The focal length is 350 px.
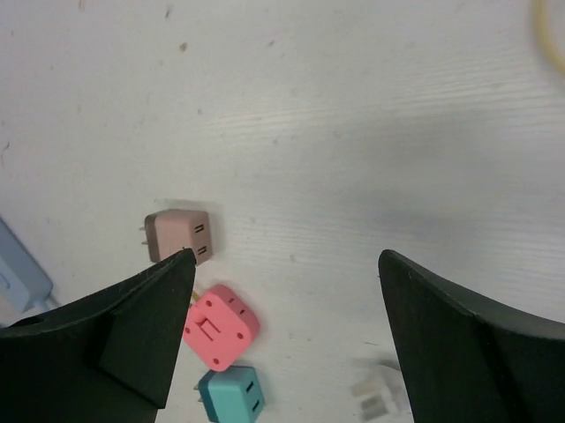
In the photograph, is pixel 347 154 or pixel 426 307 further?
pixel 347 154

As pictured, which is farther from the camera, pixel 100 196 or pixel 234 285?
pixel 100 196

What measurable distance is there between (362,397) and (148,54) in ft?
0.99

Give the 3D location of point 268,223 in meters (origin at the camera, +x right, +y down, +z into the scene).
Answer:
(-0.015, 0.005, 0.255)

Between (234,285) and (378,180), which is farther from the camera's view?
(234,285)

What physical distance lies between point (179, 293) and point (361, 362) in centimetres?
17.2

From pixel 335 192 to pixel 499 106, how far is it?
4.06 inches

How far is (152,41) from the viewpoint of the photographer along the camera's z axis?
0.26 m

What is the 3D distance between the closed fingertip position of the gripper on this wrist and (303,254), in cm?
10.2

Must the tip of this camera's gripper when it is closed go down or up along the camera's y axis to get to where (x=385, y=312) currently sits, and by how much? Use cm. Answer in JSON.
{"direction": "down", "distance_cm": 4.7}

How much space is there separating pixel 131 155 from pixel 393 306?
253 mm

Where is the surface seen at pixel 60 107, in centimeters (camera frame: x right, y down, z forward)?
(-21.0, -10.1, 31.4)

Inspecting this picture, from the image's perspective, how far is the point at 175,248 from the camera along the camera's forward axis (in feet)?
0.86

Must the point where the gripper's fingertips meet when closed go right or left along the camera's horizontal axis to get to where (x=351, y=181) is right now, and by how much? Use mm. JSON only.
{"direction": "right", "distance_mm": 41}

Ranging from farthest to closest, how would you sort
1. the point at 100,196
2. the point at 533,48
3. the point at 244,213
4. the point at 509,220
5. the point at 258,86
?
the point at 100,196 → the point at 244,213 → the point at 258,86 → the point at 509,220 → the point at 533,48

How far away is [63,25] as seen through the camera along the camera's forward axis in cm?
28.9

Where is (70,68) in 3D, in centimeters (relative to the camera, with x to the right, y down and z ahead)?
(-19.0, -12.9, 29.7)

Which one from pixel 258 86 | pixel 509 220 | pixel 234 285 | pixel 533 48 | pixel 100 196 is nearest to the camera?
pixel 533 48

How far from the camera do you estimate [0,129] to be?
0.36 m

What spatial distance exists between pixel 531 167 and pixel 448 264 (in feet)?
0.23

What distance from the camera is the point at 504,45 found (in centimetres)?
17.5

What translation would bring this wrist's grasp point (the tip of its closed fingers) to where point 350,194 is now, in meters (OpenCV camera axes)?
(0.041, -0.033, 0.076)

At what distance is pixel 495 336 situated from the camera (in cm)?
6.4

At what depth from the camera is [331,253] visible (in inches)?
9.48

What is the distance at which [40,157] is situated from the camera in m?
0.34

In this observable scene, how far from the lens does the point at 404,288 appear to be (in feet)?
0.38

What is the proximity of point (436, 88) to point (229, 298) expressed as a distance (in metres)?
0.21
